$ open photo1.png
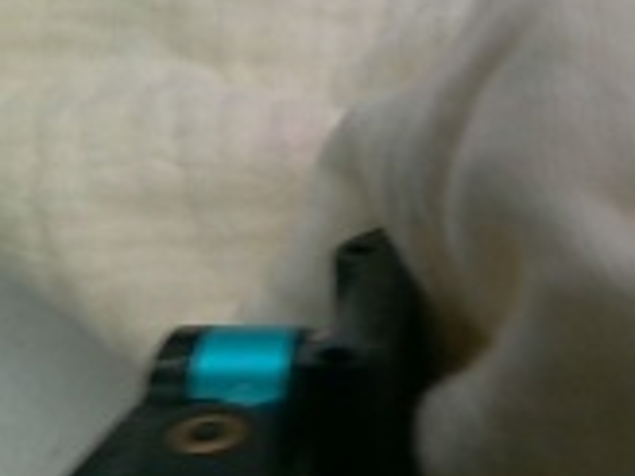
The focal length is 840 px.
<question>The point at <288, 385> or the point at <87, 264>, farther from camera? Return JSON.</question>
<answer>{"answer": "point at <87, 264>"}</answer>
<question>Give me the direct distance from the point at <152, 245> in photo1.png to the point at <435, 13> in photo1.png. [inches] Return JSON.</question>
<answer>{"answer_in": 2.5}</answer>
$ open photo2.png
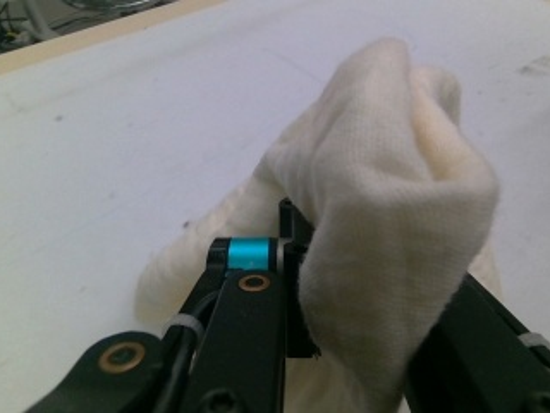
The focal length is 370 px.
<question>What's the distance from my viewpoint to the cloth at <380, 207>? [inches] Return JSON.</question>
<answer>{"answer_in": 2.4}</answer>
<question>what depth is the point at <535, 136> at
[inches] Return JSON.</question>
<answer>{"answer_in": 10.9}</answer>
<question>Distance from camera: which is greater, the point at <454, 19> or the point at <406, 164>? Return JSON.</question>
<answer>{"answer": "point at <454, 19>"}</answer>
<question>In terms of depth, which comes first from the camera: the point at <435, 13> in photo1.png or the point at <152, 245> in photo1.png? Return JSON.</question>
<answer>{"answer": "point at <152, 245> in photo1.png"}</answer>
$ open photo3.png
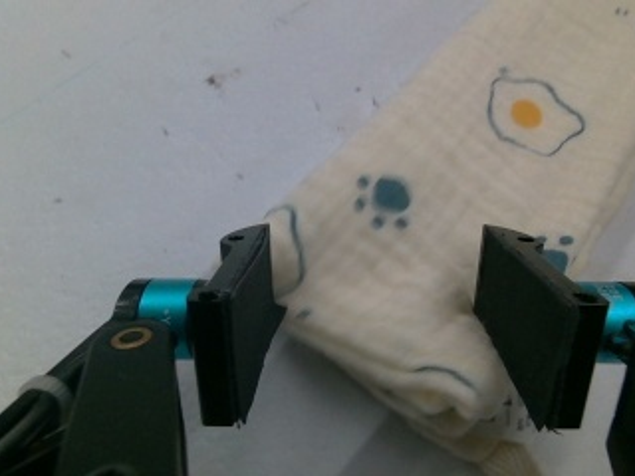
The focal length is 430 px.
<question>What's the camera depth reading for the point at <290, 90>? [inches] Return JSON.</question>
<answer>{"answer_in": 6.1}</answer>
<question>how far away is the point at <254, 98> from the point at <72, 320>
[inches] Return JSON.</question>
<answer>{"answer_in": 3.6}</answer>
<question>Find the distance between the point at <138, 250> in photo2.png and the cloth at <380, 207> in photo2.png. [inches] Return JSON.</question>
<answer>{"answer_in": 7.4}</answer>
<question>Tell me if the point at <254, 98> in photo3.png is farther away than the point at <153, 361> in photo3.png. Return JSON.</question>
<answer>{"answer": true}</answer>
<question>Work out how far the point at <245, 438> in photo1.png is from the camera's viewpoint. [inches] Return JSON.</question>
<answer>{"answer_in": 2.8}</answer>
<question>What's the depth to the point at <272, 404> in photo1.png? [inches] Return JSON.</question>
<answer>{"answer_in": 3.1}</answer>
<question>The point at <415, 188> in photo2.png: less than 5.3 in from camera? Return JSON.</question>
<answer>{"answer": true}</answer>
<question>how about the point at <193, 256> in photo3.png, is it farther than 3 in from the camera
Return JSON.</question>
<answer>{"answer": true}</answer>
